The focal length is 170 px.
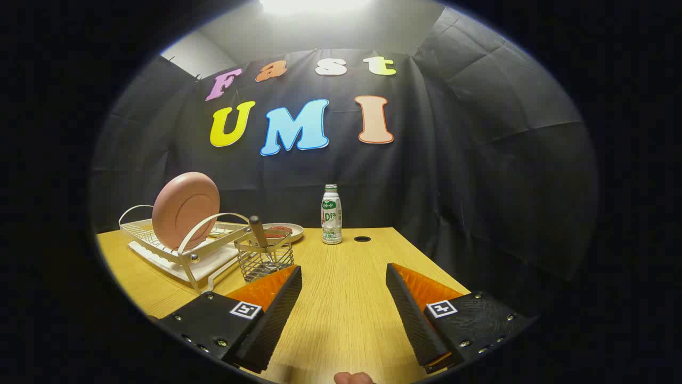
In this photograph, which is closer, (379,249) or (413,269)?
(413,269)

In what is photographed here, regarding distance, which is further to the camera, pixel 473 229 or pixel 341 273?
pixel 473 229

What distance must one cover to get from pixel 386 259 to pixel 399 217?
402 mm

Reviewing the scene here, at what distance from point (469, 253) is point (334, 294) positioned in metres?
0.581

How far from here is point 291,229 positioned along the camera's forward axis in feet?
2.058

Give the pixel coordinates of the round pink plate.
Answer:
[186, 210]

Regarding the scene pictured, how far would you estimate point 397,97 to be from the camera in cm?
71.2

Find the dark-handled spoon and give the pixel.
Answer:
(258, 231)

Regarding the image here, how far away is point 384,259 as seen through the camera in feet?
1.233

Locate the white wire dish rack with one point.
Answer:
[184, 248]

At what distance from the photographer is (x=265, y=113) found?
720mm

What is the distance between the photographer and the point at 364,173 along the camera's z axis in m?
0.726

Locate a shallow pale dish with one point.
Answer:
[284,231]

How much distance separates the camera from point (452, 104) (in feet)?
1.809

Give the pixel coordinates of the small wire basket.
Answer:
[264,258]

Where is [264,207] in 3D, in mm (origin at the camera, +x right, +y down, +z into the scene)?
(-376, 42, 738)

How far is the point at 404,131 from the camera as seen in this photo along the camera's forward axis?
71.7 centimetres

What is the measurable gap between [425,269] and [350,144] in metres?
0.614

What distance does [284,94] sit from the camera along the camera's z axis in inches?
28.23

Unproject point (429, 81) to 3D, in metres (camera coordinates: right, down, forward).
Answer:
(0.449, -0.721, 0.646)

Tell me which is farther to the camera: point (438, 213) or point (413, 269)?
point (438, 213)

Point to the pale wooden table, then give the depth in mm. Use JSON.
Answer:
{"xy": [346, 298], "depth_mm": 218}

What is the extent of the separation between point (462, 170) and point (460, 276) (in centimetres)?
49.5
